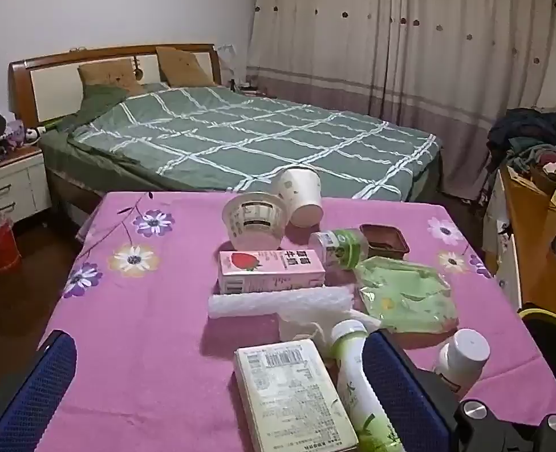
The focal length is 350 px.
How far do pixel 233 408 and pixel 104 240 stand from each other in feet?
1.059

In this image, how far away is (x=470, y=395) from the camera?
0.996 ft

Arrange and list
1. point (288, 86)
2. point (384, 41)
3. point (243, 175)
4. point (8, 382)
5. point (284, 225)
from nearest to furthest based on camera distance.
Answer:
point (8, 382) → point (284, 225) → point (243, 175) → point (384, 41) → point (288, 86)

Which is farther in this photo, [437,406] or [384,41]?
[384,41]

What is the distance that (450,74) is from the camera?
260.5cm

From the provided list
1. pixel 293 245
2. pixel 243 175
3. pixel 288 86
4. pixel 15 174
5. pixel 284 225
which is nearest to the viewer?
pixel 284 225

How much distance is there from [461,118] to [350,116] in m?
1.112

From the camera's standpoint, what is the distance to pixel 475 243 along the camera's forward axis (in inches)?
88.02

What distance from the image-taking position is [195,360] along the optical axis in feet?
1.041

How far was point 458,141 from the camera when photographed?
8.965ft

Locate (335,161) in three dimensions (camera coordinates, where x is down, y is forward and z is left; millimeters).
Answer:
(-270, 1454, -247)

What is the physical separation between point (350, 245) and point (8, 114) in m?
2.228

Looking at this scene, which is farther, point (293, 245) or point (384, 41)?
point (384, 41)

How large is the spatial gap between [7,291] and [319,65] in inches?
125.21

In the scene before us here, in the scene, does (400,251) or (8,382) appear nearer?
(8,382)

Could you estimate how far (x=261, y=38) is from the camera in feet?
11.008

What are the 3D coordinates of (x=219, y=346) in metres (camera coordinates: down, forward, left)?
(0.122, 0.337, 0.057)

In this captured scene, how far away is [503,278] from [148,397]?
49.24 inches

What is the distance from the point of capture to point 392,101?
2.982 m

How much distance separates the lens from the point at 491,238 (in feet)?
5.637

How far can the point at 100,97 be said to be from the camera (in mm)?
1879

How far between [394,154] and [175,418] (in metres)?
1.636

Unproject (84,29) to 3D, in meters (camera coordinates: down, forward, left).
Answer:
(-1.413, 1.909, 1.286)
